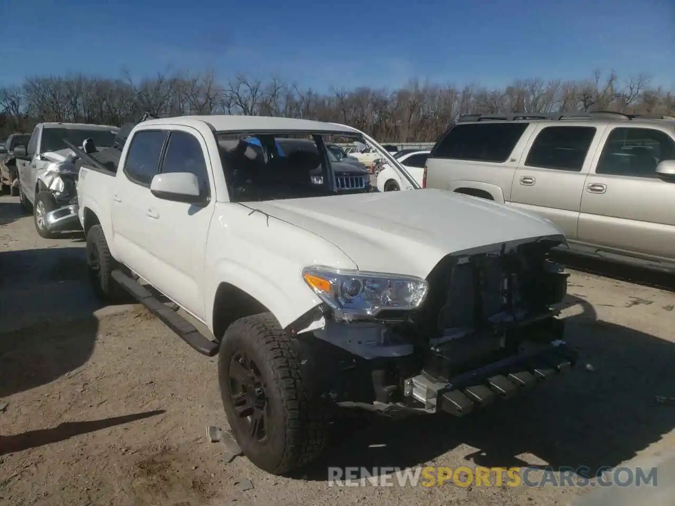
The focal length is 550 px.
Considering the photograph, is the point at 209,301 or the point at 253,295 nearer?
the point at 253,295

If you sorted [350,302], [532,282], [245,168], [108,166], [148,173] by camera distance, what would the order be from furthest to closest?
[108,166] → [148,173] → [245,168] → [532,282] → [350,302]

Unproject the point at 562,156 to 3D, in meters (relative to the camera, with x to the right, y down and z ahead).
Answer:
(2.92, -1.25, 7.08)

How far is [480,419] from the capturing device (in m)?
3.58

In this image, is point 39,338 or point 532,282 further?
point 39,338

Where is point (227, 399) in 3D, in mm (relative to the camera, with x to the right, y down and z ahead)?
(-640, 855, 3186)

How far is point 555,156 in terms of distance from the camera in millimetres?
7152

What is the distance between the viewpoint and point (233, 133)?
12.4 feet

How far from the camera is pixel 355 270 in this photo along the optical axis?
8.25 ft

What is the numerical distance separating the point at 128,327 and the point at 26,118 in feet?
175

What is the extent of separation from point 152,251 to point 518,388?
113 inches

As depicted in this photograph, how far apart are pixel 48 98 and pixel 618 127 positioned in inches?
2103

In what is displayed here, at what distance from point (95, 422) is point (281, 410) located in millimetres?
1563

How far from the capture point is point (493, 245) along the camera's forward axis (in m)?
2.80

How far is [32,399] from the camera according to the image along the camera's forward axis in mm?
3762

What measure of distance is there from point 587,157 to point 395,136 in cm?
4408

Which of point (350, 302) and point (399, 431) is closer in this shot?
point (350, 302)

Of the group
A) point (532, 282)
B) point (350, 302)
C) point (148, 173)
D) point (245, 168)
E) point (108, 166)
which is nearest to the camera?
point (350, 302)

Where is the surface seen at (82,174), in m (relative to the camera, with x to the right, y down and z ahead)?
(-2.77, -0.86, 5.95)

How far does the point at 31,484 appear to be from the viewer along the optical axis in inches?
113

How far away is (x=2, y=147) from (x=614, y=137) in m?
21.7

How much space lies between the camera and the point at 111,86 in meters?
46.8

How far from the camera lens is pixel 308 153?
4.28 m
